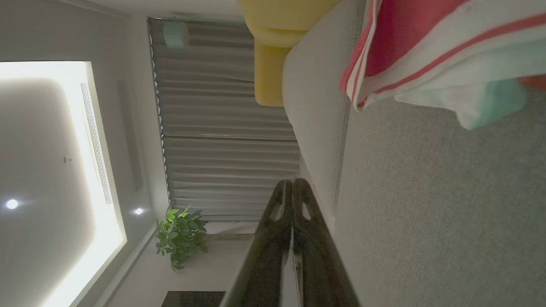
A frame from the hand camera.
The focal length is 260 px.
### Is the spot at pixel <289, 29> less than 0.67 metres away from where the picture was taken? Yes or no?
no

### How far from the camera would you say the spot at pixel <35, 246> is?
2.30 metres

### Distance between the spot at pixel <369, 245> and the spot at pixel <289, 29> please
1.40 metres

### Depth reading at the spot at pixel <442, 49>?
0.12 metres

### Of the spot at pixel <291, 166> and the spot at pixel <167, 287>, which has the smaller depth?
the spot at pixel <167, 287>

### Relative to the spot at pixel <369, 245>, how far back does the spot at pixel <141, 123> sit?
3.42 metres

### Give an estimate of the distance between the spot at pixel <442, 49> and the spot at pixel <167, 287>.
3.53 metres

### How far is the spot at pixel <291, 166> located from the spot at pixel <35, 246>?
2.94 metres

